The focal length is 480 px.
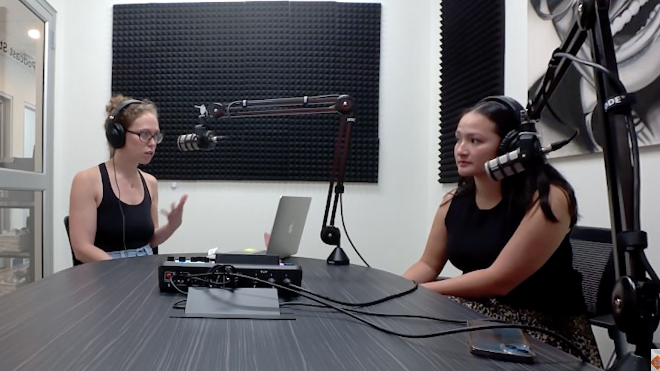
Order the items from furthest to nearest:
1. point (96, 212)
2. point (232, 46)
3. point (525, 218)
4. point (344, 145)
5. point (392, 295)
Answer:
1. point (232, 46)
2. point (96, 212)
3. point (344, 145)
4. point (525, 218)
5. point (392, 295)

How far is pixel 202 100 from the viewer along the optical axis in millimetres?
3263

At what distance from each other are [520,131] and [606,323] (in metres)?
0.76

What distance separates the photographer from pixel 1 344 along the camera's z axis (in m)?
0.71

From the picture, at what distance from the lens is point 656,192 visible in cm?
158

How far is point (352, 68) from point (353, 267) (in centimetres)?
192

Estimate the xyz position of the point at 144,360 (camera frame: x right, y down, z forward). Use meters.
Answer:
(-0.26, 0.24, 0.65)

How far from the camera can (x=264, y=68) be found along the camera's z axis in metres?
3.25

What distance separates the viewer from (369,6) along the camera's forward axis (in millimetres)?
3264

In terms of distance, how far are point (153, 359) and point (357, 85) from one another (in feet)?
9.17

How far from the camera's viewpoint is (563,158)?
2099mm

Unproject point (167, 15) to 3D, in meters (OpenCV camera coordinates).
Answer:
(-1.14, -1.19, 3.29)

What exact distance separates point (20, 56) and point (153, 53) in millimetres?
813

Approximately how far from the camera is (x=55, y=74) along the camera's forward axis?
3.24 metres

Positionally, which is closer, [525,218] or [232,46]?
[525,218]

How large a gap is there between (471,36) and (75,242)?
2.33 m

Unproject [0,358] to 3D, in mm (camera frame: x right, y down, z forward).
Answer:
(-454, 239, 651)

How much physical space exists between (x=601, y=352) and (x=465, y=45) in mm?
1794

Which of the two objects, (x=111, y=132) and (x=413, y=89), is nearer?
(x=111, y=132)

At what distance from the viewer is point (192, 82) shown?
10.7ft

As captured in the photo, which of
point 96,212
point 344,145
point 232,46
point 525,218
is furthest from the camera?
point 232,46

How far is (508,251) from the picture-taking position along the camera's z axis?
1.33 m
